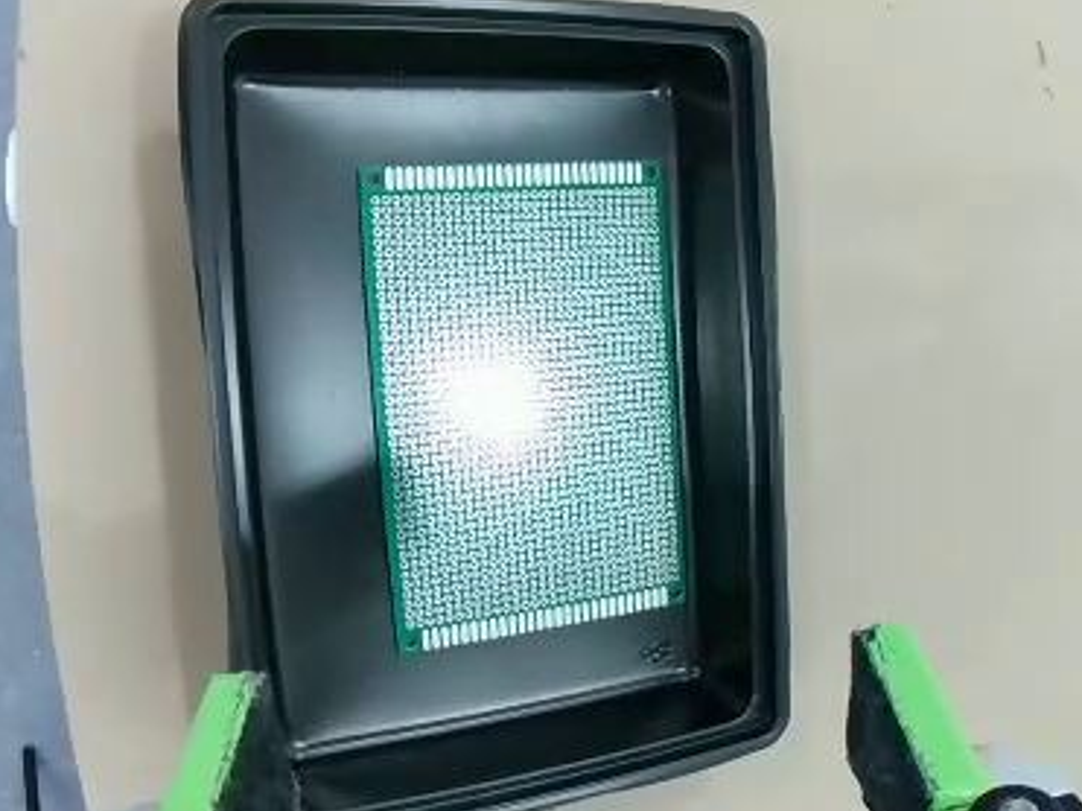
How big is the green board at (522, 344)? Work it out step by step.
True span ≈ 12.0 cm
Endpoints: (511, 164), (540, 630)
Span in the image = √((540 − 511)² + (630 − 164)²) = 467 px
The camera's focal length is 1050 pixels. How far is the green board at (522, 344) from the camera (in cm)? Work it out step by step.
Distance from the camera = focal length × true span / span in the image = 1050 × 12.0 / 467 = 27.0 cm
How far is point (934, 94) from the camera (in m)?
0.318
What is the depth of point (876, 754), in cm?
12.4
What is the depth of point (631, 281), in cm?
27.5
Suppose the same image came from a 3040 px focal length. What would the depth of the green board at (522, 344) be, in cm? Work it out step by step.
Distance from the camera = focal length × true span / span in the image = 3040 × 12.0 / 467 = 78.1 cm
